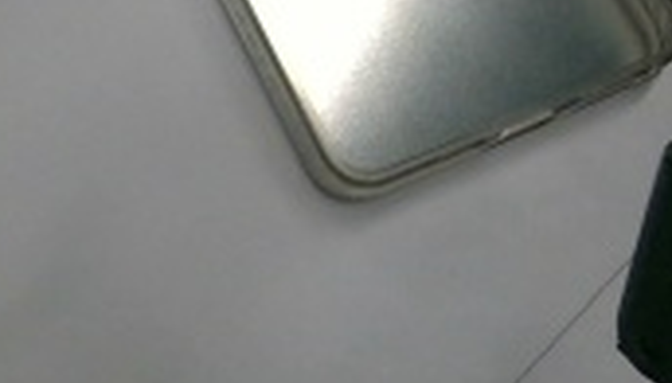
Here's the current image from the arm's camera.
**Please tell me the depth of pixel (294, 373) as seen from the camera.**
14.9 cm

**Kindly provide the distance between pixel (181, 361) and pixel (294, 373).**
2.0 cm

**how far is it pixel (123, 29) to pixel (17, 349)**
6.3 cm

